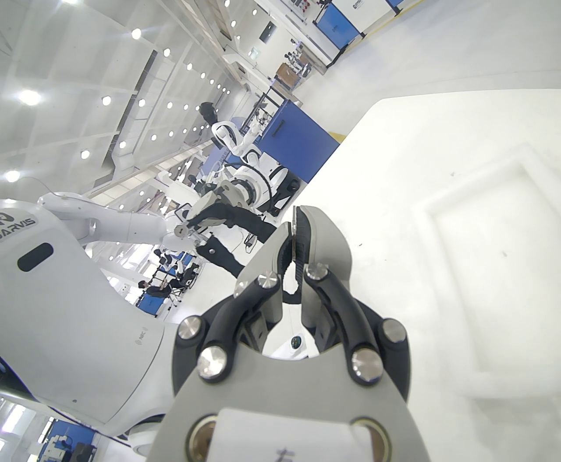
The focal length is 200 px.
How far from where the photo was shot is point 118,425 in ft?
1.066

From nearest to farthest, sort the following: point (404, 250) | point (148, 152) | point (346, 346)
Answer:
point (346, 346), point (404, 250), point (148, 152)

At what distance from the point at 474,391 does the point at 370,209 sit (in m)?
0.336

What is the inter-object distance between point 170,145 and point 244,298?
6.932 metres

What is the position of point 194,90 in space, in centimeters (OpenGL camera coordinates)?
(-290.8, 357.7, -556.2)

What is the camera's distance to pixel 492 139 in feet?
1.072

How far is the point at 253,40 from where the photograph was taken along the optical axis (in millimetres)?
5624

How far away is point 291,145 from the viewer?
191.4cm

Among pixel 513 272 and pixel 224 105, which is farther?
pixel 224 105

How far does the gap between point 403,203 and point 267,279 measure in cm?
40.2

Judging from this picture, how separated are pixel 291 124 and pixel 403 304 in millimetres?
1866

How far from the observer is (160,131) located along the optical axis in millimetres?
5410

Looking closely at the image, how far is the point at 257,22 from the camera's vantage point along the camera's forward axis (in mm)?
5488

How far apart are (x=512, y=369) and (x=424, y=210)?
234mm

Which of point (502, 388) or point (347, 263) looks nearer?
point (347, 263)

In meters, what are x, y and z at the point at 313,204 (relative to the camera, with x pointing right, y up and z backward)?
(0.061, 0.043, -0.724)

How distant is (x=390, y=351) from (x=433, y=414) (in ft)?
0.900

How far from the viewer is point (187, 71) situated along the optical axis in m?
5.302

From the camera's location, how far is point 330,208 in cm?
61.1

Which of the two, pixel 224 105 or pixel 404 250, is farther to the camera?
pixel 224 105

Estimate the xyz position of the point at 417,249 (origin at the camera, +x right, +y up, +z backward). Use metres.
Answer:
(0.207, -0.058, -0.334)

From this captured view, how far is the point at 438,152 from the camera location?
401mm

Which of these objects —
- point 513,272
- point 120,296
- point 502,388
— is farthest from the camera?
point 120,296
